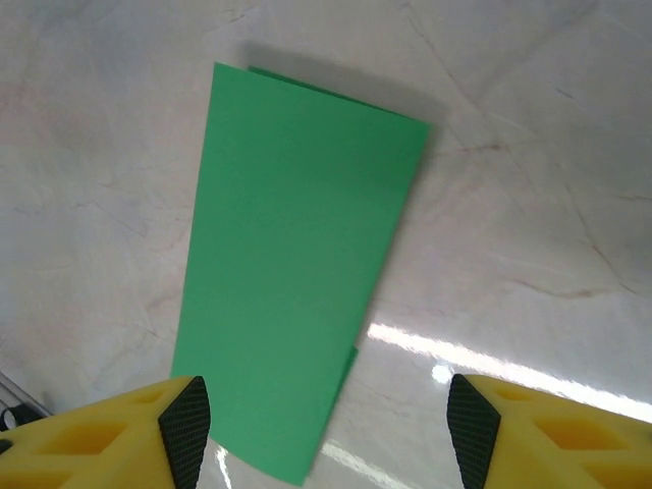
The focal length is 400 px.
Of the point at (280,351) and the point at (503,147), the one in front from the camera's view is the point at (503,147).
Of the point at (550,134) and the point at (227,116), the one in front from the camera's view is the point at (550,134).
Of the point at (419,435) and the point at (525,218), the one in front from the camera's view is the point at (525,218).
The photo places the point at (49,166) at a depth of 306 mm.
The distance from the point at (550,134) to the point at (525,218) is 26 mm.
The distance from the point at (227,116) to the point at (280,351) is 112 mm.
